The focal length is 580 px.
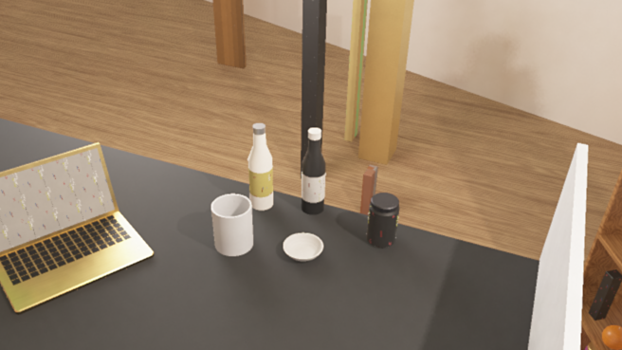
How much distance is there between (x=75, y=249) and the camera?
1.344m

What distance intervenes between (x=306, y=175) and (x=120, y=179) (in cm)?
54.1

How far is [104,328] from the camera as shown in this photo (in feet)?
3.829

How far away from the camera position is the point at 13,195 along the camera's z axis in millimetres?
1309

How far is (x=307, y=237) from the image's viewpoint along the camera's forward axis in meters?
1.388

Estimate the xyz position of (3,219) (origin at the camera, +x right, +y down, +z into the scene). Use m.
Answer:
(-0.682, 0.099, 1.309)

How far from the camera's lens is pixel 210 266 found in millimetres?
1325

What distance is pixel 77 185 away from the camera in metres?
1.389

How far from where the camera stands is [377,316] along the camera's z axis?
3.949 feet

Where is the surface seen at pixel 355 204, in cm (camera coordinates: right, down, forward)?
(23.0, 15.2, 297.7)

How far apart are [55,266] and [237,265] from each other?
39.8cm

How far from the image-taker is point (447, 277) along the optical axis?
1.305m

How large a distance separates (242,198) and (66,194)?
0.412 metres

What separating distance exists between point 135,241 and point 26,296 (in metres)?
0.254

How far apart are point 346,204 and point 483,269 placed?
1.663m

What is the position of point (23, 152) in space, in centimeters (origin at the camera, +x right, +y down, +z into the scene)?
(-83.5, -6.6, 171.6)

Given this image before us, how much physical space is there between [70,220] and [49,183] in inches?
4.17

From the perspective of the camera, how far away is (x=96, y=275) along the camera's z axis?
127.6 cm
